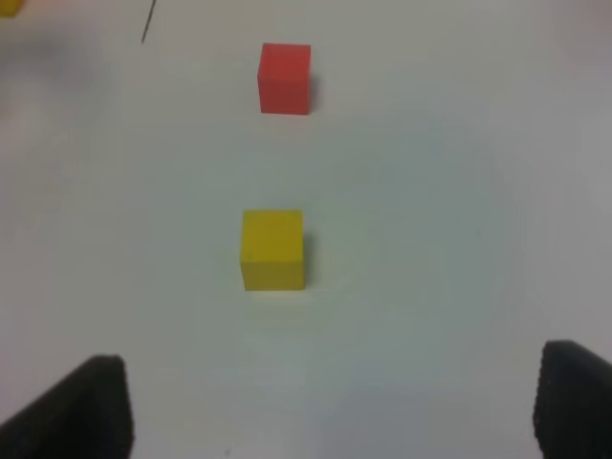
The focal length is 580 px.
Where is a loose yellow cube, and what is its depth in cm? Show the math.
Location: (272, 248)
Edges: (272, 209), (272, 290)
Size in pixels = 290 - 209 = 81 px
Real size ≈ 5.2 cm
Distance = focal length × real size / size in pixels = 580 × 5.2 / 81 = 37.2 cm
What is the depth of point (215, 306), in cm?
37.6
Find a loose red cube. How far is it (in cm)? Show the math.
Location: (286, 77)
Edges: (284, 44), (284, 113)
Size in pixels = 113 - 44 = 69 px
Real size ≈ 5.4 cm
Distance = focal length × real size / size in pixels = 580 × 5.4 / 69 = 45.4 cm
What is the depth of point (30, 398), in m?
0.340
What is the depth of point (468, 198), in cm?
43.2
